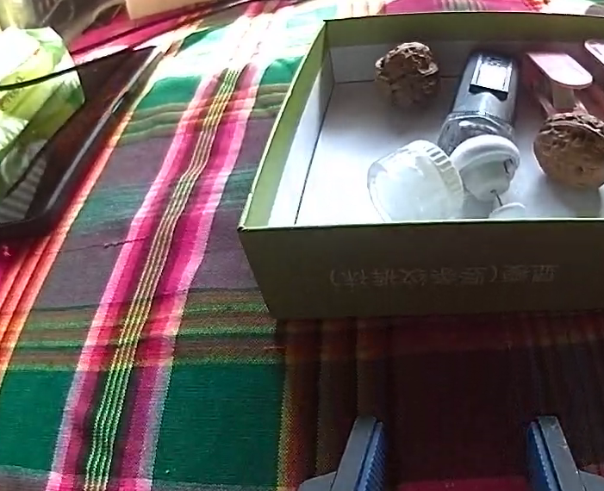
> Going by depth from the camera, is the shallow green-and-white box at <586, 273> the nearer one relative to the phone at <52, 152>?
Yes.
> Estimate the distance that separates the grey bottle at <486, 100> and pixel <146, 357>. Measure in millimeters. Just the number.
146
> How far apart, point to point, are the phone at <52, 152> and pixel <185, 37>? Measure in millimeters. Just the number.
133
